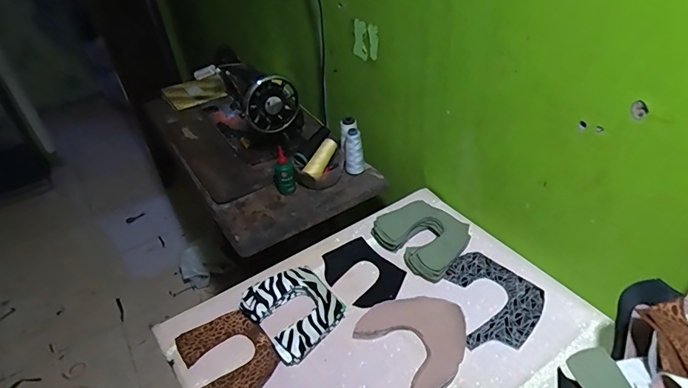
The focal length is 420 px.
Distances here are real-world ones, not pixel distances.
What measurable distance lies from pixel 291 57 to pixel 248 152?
0.424m

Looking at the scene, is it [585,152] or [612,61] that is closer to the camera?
[612,61]

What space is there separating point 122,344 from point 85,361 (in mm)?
129

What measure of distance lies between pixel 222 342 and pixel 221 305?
6.6 centimetres

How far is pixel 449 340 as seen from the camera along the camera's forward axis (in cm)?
65.9

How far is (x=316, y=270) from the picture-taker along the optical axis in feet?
2.568

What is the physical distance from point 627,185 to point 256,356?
589mm

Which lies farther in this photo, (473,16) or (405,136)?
(405,136)

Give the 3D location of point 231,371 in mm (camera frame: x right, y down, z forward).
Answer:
(-173, 273, 653)

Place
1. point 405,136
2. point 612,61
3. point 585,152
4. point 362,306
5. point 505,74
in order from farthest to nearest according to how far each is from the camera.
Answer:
point 405,136 → point 362,306 → point 505,74 → point 585,152 → point 612,61

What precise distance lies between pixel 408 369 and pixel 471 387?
0.299 feet

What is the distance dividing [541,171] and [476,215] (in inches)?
7.81

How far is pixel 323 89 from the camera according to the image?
114.5 cm

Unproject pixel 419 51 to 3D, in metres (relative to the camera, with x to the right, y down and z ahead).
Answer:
(0.145, -0.275, 0.816)

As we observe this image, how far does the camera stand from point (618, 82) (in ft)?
1.728

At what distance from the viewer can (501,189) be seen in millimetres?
782

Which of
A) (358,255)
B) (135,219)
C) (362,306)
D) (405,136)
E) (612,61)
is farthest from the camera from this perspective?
(135,219)

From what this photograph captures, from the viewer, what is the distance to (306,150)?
3.195ft

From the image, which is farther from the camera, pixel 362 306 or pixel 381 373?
pixel 362 306

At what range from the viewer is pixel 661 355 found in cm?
43.4

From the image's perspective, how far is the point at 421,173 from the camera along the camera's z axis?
943 mm

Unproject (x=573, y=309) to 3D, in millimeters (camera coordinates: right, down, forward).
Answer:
(372, 187, 685)

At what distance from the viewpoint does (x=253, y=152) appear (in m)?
1.064
